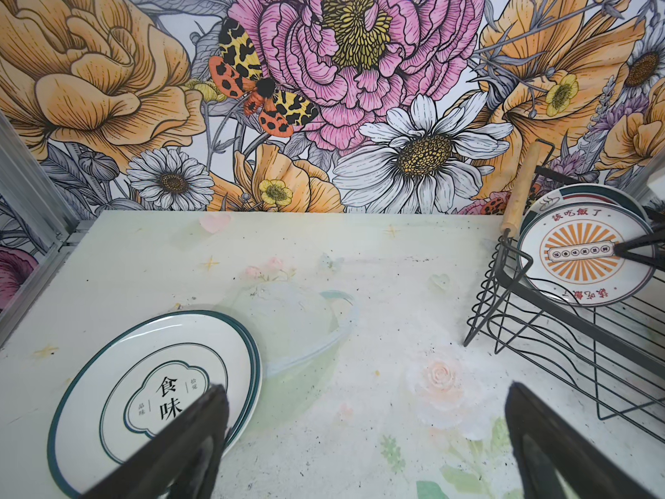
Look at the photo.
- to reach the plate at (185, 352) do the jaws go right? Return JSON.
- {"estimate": false}
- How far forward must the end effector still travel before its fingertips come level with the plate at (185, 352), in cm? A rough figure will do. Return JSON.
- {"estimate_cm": 19}
